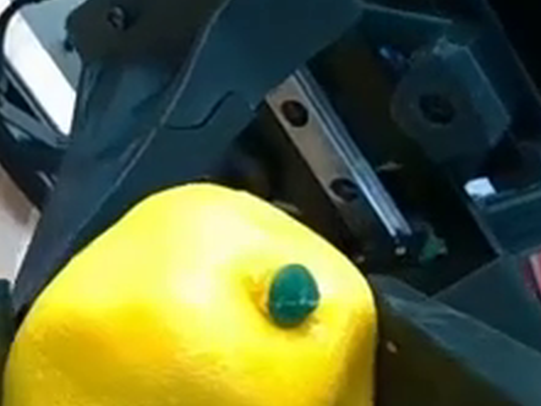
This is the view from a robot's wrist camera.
Looking through the camera, the surface at (94, 399) is about 8.7 cm away.
The surface at (89, 341) lies at roughly 8.8 cm from the camera.
The real-world distance between the surface at (94, 399) and the surface at (11, 321) is approximately 1.9 cm.
The surface at (368, 25) sits 16.0 cm from the camera.
The range from the camera to the surface at (304, 304) is 8.9 cm.
The distance between the lens and the surface at (11, 321) is 9.9 cm.
Measured from the camera, the surface at (419, 331) is 9.1 cm away.
